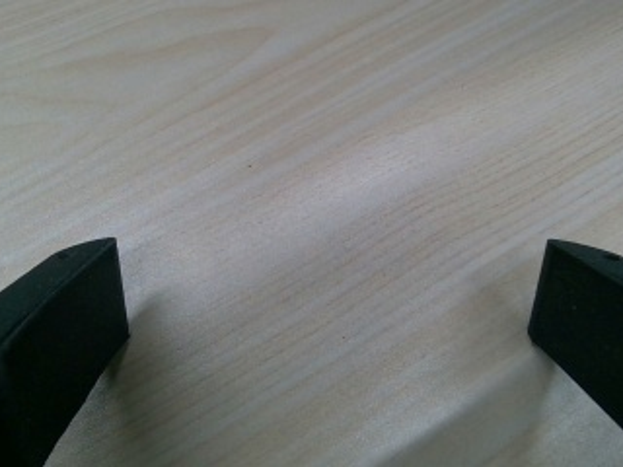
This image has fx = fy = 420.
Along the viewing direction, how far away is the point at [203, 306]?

Approximately 12.6 cm

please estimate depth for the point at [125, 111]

Approximately 15.6 cm

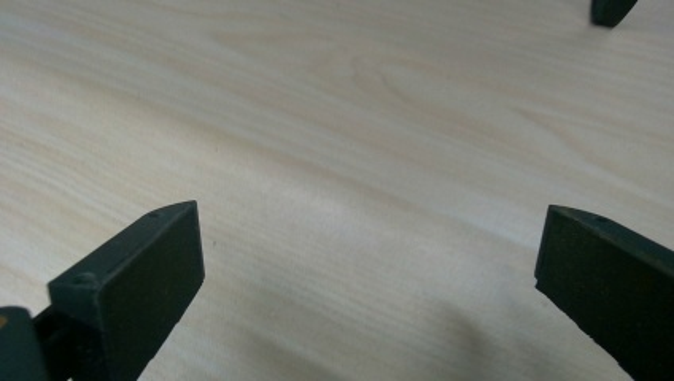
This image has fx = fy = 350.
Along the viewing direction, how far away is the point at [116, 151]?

Approximately 16.3 cm

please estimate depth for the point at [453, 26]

Approximately 23.1 cm

